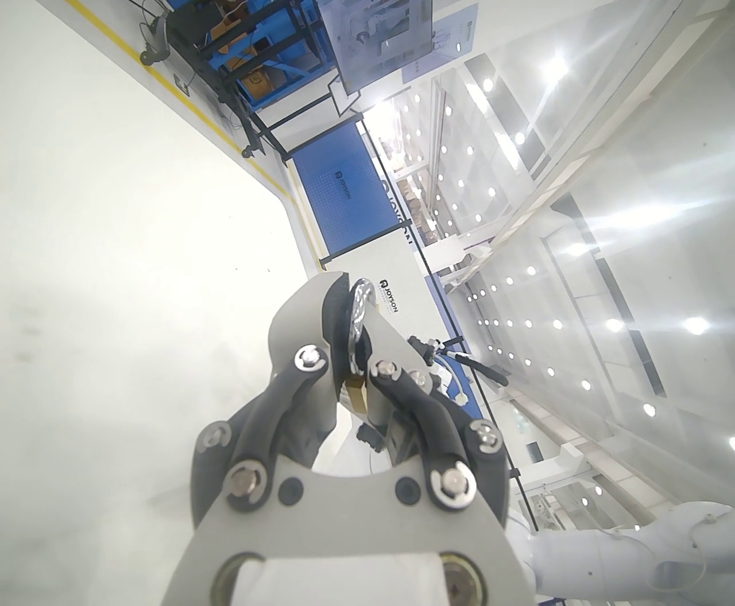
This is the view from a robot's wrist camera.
Prompt: does the camera sit more than 30 feet from the spot at (615,408)
(Y/N)
Response: N

Prompt: does the camera sit more than 20 feet from the spot at (401,256)
(Y/N)
Response: N

Prompt: does the camera sit more than 40 feet from the spot at (553,480)
(Y/N)
Response: N

Prompt: does the camera sit more than 0.3 feet from the spot at (117,353)
(Y/N)
Response: Y

